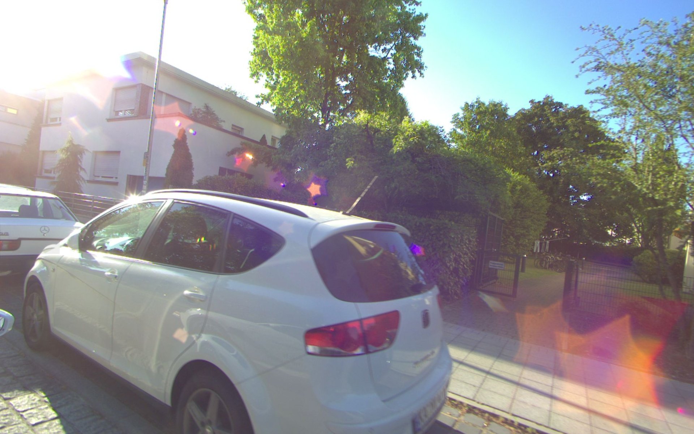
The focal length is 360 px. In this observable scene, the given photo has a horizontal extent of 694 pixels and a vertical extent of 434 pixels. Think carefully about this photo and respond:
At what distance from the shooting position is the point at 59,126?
68.7 feet

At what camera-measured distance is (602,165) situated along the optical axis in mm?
5775

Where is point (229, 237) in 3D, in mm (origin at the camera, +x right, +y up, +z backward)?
(-723, -63, -2167)

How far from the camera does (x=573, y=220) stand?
107ft

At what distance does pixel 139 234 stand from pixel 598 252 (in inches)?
2152

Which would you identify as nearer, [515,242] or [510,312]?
[510,312]

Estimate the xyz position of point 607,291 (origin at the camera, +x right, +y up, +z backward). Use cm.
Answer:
(942, -227, -1295)

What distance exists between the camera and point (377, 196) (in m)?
11.0

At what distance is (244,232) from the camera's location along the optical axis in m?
2.18

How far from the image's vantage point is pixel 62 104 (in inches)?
824

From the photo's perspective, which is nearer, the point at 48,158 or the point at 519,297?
the point at 519,297

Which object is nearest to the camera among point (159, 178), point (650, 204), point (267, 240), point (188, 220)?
point (267, 240)

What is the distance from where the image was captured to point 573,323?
22.4 feet

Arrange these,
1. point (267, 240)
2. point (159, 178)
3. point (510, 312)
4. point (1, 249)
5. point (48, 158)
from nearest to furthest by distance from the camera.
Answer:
point (267, 240), point (1, 249), point (510, 312), point (159, 178), point (48, 158)

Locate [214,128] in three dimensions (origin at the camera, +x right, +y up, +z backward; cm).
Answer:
(-622, 439, -1653)

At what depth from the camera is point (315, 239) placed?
75.1 inches

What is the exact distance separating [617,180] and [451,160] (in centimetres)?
301

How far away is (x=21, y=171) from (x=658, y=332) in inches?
1096

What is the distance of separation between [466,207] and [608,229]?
30702 millimetres

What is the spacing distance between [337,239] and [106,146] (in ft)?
67.6

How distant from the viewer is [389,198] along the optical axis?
908cm

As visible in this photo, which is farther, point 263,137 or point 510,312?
point 263,137

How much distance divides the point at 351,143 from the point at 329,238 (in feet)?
22.1
